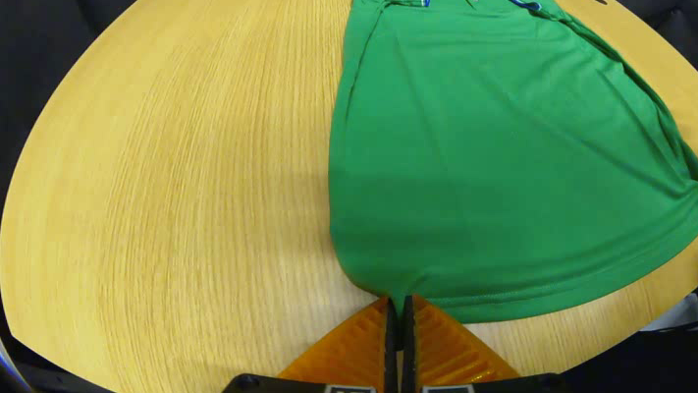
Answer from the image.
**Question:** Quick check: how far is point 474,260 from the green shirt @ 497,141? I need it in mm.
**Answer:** About 96 millimetres.

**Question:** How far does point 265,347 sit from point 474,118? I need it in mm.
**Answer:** About 209 millimetres.

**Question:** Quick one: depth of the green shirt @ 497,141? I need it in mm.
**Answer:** About 191 millimetres.

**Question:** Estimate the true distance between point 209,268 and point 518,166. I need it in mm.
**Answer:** About 201 millimetres.

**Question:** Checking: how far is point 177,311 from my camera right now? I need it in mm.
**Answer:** About 148 millimetres.

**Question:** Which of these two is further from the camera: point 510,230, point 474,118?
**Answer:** Point 474,118.

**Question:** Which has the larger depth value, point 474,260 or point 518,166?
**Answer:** Point 518,166.

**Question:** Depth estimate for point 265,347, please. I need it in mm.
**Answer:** About 140 millimetres.

